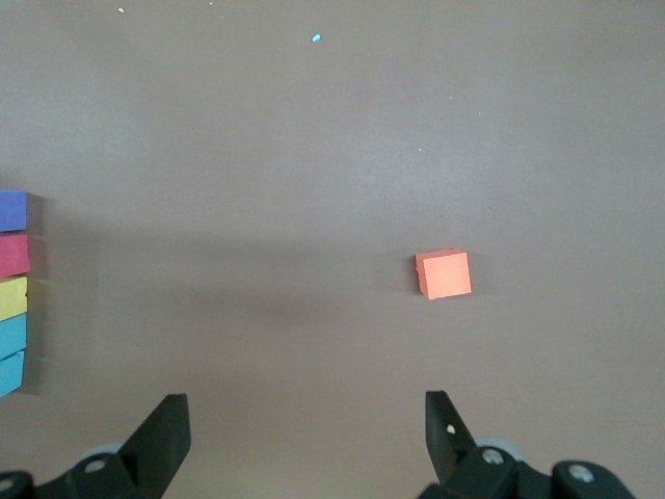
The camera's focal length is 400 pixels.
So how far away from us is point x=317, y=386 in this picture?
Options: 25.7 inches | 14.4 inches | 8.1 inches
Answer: 25.7 inches
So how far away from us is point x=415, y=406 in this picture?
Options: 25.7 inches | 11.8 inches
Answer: 25.7 inches
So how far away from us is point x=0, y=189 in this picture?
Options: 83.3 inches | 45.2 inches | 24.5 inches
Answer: 24.5 inches
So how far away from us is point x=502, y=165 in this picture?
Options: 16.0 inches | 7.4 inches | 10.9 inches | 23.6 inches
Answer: 23.6 inches
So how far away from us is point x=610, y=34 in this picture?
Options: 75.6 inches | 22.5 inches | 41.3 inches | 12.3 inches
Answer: 22.5 inches
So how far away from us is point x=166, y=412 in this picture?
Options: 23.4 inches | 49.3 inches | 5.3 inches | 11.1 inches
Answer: 5.3 inches
